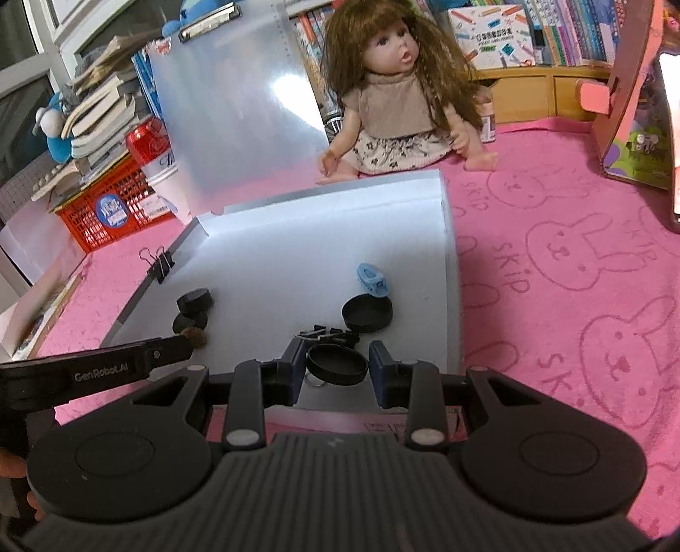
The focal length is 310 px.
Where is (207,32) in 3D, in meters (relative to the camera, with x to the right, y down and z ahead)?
(-0.189, -0.349, 0.339)

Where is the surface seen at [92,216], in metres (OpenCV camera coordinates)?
(-0.544, -0.120, 0.546)

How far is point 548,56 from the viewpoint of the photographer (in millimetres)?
301

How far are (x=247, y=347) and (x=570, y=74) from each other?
542 millimetres

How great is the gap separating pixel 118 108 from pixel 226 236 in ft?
1.05

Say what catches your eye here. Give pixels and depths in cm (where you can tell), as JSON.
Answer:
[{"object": "dark binder clip", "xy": [330, 333]}, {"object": "blue clip", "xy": [373, 278], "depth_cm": 22.2}, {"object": "black round lid", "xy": [337, 364], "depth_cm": 14.1}, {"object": "doll", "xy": [400, 94], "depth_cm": 32.0}]

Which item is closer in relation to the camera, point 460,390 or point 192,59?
point 460,390

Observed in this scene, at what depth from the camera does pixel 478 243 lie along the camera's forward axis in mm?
239

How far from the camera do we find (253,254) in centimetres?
31.8

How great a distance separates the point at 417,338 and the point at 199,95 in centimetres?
43.5

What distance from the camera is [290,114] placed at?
386mm

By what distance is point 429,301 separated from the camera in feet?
0.69

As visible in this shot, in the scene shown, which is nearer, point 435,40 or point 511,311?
point 511,311

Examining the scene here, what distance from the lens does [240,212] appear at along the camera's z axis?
35.9 cm

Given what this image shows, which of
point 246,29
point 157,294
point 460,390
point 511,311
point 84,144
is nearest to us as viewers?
point 460,390

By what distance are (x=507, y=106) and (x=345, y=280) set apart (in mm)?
359

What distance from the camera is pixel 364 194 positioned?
0.31m

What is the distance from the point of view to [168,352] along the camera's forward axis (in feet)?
0.59
